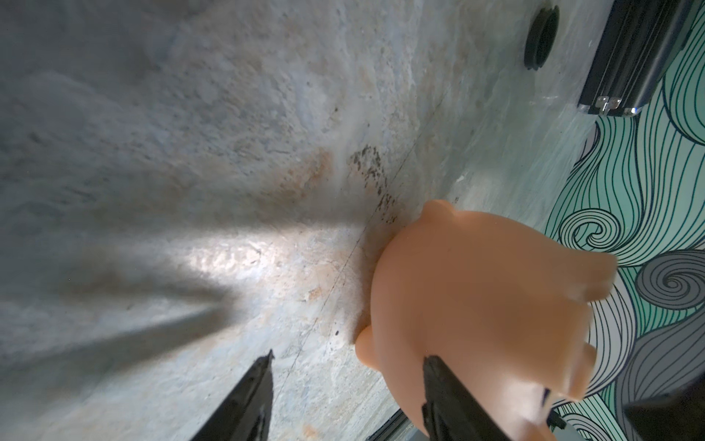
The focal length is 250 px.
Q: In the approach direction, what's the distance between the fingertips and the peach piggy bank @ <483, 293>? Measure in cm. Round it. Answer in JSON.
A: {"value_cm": 2}
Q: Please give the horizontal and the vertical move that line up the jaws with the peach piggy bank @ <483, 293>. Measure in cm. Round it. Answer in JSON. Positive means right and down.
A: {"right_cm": 6, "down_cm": -2}
